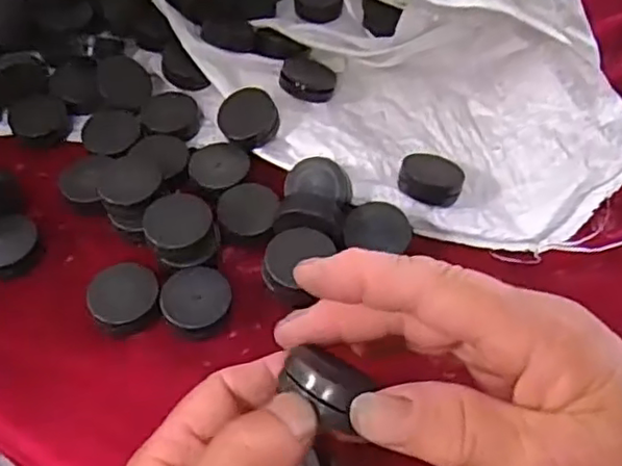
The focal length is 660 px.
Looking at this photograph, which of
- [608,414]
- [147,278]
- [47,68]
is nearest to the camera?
[608,414]

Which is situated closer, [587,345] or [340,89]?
[587,345]

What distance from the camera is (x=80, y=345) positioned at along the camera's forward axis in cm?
30.1

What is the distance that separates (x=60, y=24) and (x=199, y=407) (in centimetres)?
27.9

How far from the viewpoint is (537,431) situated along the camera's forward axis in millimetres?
185

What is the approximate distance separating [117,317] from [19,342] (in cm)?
4.6

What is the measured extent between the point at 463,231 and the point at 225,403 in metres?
0.169

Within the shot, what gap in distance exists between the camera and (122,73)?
389 mm

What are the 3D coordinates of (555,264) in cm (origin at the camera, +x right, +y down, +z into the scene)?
(12.2, 1.6, 33.1)

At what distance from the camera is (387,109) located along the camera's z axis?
0.397 m

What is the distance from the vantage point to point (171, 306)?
30.6 centimetres

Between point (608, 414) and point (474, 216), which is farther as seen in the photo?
point (474, 216)

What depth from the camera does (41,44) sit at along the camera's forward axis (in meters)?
0.389

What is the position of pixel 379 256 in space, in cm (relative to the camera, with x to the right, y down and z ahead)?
(2.1, 0.7, 20.3)

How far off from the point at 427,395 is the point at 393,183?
0.177m

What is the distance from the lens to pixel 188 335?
303mm

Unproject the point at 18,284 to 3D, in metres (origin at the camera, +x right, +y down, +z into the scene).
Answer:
(-0.142, 0.025, 0.319)

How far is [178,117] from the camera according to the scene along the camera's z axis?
1.229 feet

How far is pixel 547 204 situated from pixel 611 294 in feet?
0.177

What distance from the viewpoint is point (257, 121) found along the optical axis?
363 mm

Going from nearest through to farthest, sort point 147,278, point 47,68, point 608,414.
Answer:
1. point 608,414
2. point 147,278
3. point 47,68

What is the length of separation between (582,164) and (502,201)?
0.143ft

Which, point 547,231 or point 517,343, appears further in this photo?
point 547,231
